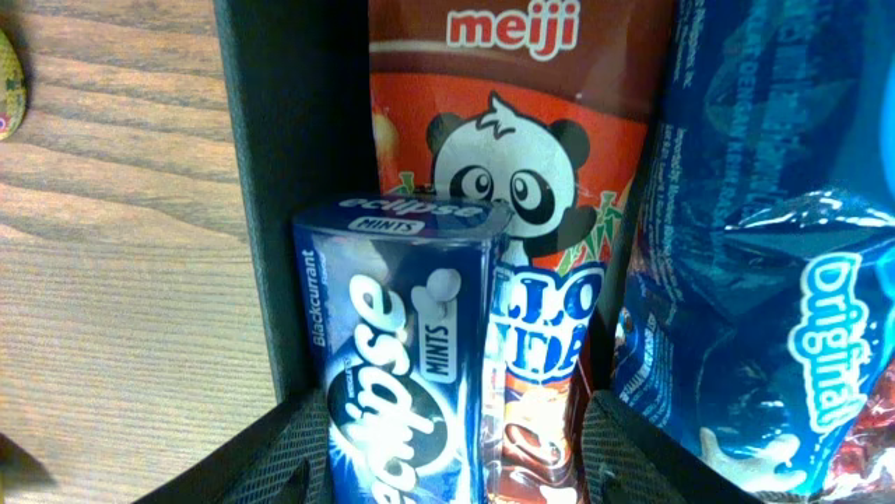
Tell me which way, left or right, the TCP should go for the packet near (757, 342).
Right
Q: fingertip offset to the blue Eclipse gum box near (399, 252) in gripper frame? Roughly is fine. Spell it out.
Left: eight millimetres, up: thirty-eight millimetres, back: two millimetres
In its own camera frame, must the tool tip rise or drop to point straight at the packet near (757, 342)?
Up
